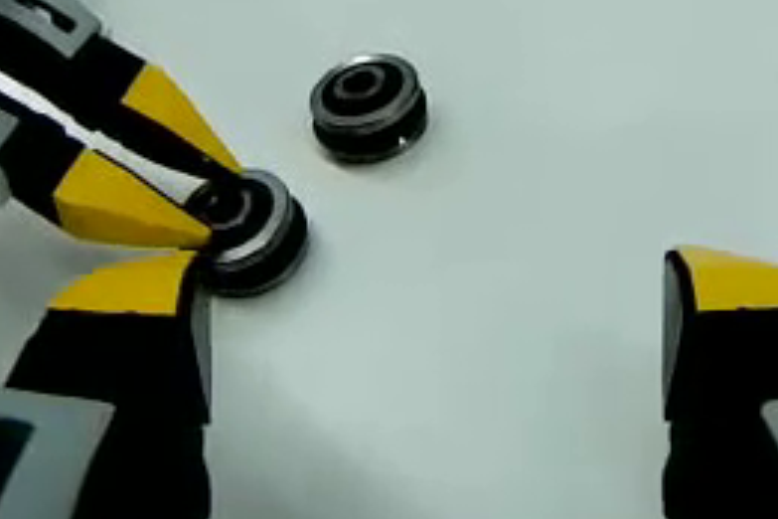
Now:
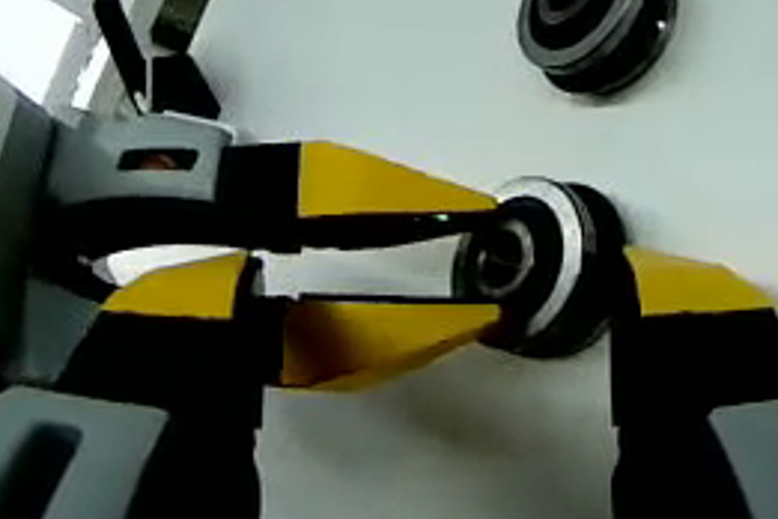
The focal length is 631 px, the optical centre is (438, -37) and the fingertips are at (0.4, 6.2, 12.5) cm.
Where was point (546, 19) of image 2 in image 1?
[337, 91]
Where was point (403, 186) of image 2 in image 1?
[194, 128]
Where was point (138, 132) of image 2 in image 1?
out of view
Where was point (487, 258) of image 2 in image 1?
[216, 202]
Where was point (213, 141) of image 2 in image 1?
[88, 24]
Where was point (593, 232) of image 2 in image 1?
[286, 230]
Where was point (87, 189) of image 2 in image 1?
out of view
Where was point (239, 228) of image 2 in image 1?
[68, 86]
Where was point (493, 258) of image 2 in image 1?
[220, 204]
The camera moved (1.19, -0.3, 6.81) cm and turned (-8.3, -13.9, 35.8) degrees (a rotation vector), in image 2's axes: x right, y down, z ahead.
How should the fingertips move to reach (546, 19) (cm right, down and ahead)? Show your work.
Match in image 1: (337, 91)
Lens distortion: too large to triangulate
Estimated depth ≈ 16.1 cm
Right of the camera = (x − centre x) × depth / focal length = (546 − 438) × 16.1 / 631 = 2.8 cm
Down from the camera = (y − centre y) × depth / focal length = (19 − (-37)) × 16.1 / 631 = 1.4 cm
Offset = (right, down, depth) − fingertips = (2.8, 1.4, 16.1) − (0.4, 6.2, 12.5) = (2.4, -4.8, 3.6) cm
Between the fingers? no
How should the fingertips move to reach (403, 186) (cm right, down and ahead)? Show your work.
Match in image 1: (194, 128)
Lens distortion: too large to triangulate
Estimated depth ≈ 13.8 cm
Right of the camera ≈ -0.8 cm
Down from the camera ≈ 5.1 cm
Offset = (right, down, depth) − fingertips = (-0.8, 5.1, 13.8) − (0.4, 6.2, 12.5) = (-1.2, -1.1, 1.3) cm
Between the fingers? maybe
